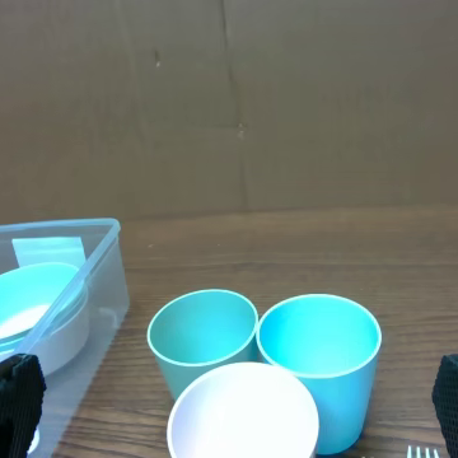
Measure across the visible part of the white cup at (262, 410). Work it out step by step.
Real span ~ 7.4 cm
Opposite edges: (172, 410), (316, 410)
Span in the image = 316 - 172 = 144 px
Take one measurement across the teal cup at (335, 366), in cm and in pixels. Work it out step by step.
Real span ~ 8.7 cm
Opposite edges: (295, 296), (364, 417)
Span in the image = sqrt((364 - 295)**2 + (417 - 296)**2) = 139 px
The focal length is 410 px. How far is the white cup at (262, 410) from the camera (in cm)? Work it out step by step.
Distance from the camera = focal length * real span / span in the image = 410 * 7.4 / 144 = 21.1 cm
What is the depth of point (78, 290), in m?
0.324
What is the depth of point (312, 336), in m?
0.297
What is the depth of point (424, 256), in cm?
47.2
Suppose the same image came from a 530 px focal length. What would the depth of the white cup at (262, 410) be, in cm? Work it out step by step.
Distance from the camera = focal length * real span / span in the image = 530 * 7.4 / 144 = 27.2 cm
